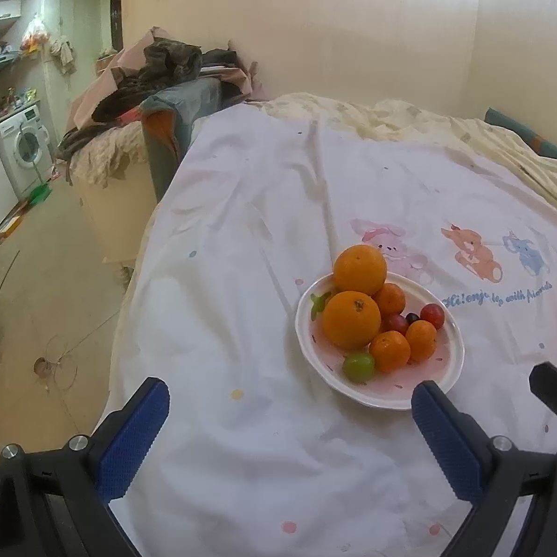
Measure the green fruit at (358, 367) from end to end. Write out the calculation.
Physical span ≈ 3.2 cm
Endpoints: (342, 367), (374, 367)
Span in the image = 374 - 342 = 32 px
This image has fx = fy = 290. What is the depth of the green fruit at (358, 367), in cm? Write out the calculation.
Depth = focal length × physical span / span in the image = 290 × 3.2 / 32 = 29.0 cm
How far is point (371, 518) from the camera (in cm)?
18.1
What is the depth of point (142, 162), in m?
0.623
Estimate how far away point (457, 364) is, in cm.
27.0
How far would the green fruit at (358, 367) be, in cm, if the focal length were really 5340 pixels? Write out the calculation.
Depth = focal length × physical span / span in the image = 5340 × 3.2 / 32 = 534.0 cm
